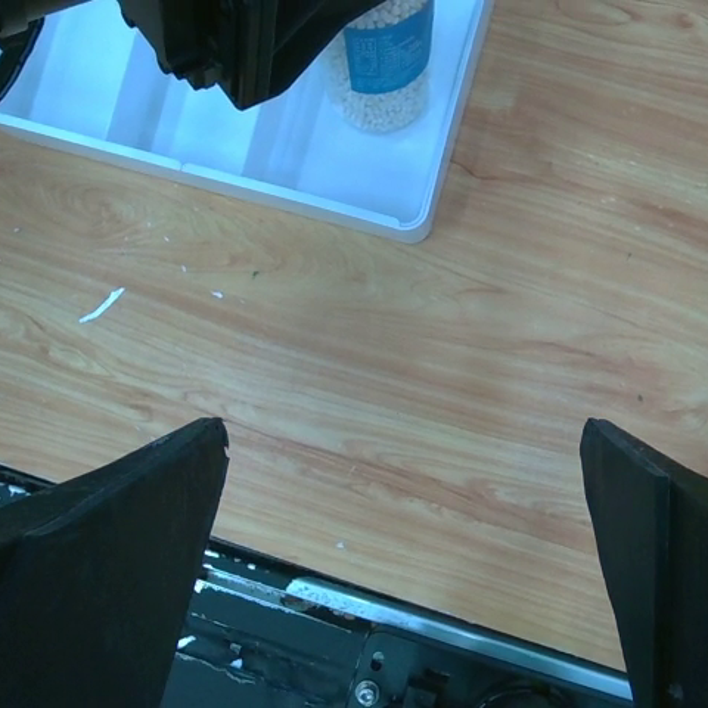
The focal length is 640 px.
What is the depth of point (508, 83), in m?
0.369
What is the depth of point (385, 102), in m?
0.329
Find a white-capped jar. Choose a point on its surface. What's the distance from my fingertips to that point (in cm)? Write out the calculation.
Where the fingertips would meet: pixel (401, 434), depth ≈ 14.9 cm
White-capped jar: pixel (378, 58), depth ≈ 29.1 cm
Ahead = object depth - fingertip depth = 29.1 - 14.9 = 14.2 cm
Right of the fingertips ≈ -1.6 cm
Down from the fingertips ≈ -15.4 cm
Total distance = √(ahead² + right² + down²) = √(14.2² + (-1.6)² + (-15.4)²) = 21.0 cm
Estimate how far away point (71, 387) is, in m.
0.380
